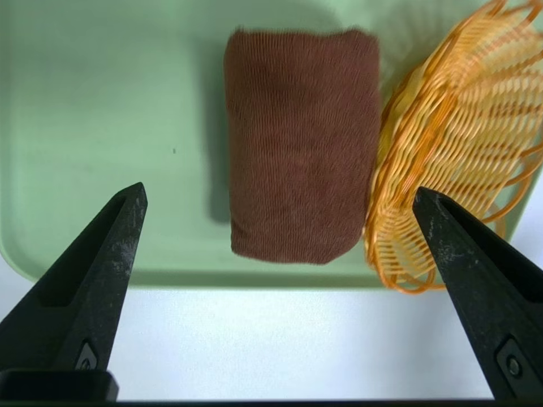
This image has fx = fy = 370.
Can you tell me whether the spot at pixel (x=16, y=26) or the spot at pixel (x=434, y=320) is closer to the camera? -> spot at pixel (x=16, y=26)
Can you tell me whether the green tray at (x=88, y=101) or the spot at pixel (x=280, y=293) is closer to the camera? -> green tray at (x=88, y=101)
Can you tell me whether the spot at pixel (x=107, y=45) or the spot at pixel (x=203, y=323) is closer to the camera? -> spot at pixel (x=107, y=45)
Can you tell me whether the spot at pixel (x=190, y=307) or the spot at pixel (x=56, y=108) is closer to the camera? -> spot at pixel (x=56, y=108)
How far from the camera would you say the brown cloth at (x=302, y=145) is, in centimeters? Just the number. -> 18.1
